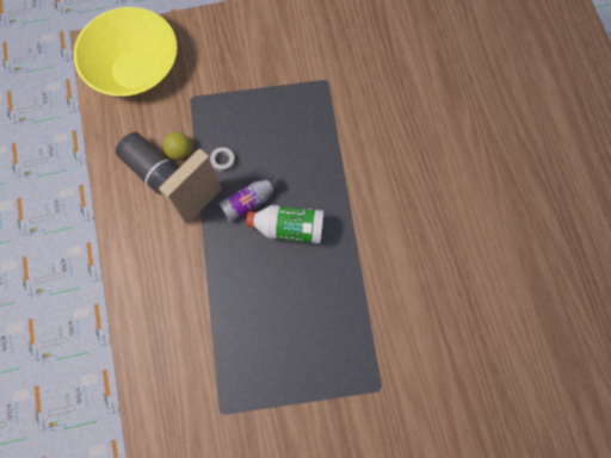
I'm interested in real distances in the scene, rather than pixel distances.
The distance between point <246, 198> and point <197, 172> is 0.131 meters.
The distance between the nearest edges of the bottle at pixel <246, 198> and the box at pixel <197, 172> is 0.025 meters.
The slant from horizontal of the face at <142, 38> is 49°.
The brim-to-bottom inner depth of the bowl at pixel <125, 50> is 0.068 meters.
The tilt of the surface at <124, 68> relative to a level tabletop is 0°.
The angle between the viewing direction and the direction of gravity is 17°.
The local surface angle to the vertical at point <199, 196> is 0°.
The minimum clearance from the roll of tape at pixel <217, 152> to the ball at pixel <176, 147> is 0.042 meters.
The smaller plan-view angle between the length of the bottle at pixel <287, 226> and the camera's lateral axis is 6°.
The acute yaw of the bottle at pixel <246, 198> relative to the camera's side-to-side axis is 33°.
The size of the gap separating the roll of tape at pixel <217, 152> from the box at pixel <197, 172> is 0.026 meters.
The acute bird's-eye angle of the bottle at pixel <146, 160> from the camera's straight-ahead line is 47°.
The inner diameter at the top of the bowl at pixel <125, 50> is 0.202 meters.
